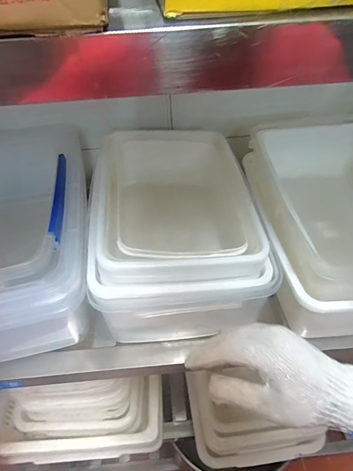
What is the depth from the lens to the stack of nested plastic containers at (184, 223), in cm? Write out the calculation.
Edges: (181, 130), (181, 339)
Actual span across the line of sight: about 35.4 cm
Span in the image = 339 - 130 = 209 px
Focal length: about 330 px
Distance = focal length * actual span / span in the image = 330 * 35.4 / 209 = 55.9 cm
